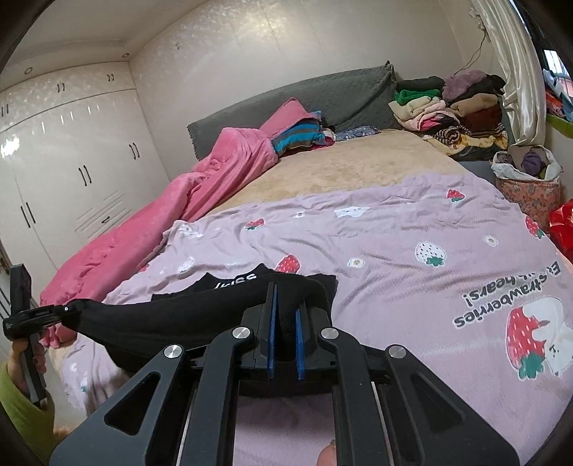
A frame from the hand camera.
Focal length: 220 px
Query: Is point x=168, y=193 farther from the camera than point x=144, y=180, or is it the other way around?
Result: Point x=144, y=180
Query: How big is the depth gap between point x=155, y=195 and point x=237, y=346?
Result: Approximately 2.43 metres
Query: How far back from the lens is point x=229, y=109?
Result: Approximately 1.96 metres
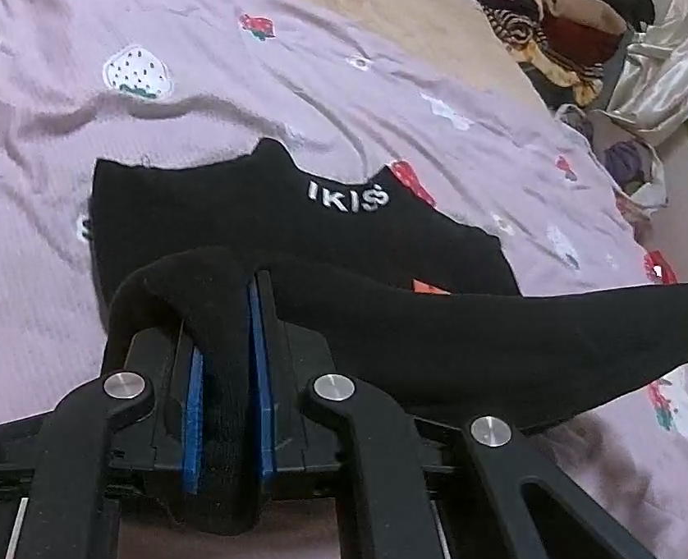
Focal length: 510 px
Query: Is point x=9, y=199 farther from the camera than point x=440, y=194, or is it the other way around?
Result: Point x=440, y=194
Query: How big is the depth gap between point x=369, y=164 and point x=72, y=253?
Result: Approximately 0.22 metres
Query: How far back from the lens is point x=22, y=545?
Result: Approximately 0.04 metres
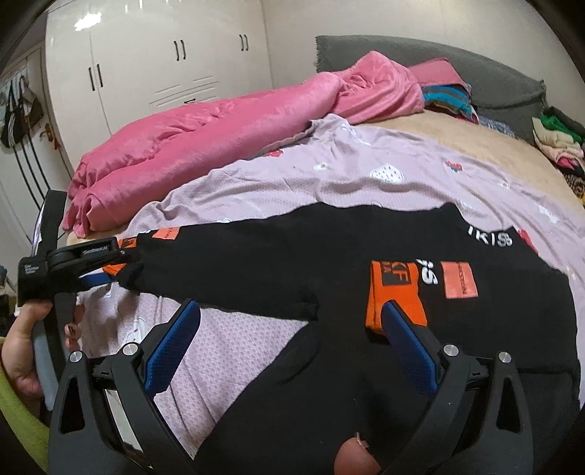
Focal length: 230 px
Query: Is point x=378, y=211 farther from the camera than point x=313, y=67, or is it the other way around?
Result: Point x=313, y=67
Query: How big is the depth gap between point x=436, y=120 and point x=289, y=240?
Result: Approximately 0.63 metres
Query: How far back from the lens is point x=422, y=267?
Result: Approximately 0.20 metres
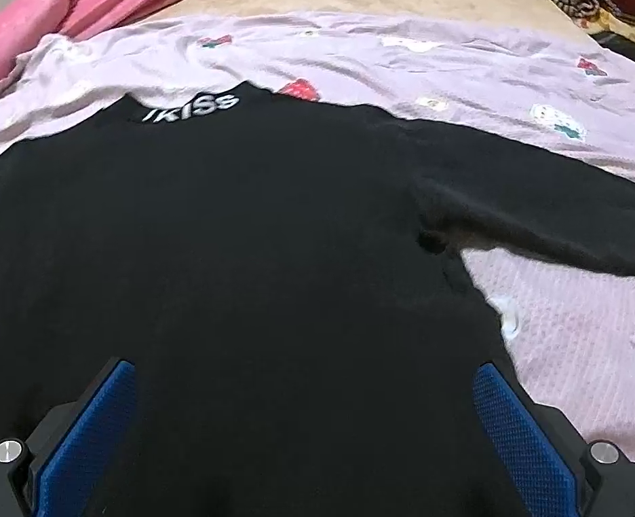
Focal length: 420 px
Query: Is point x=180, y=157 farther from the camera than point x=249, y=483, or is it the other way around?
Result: Point x=180, y=157
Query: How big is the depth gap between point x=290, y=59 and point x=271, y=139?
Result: Approximately 0.15 metres
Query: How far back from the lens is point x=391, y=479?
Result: Approximately 0.15 metres
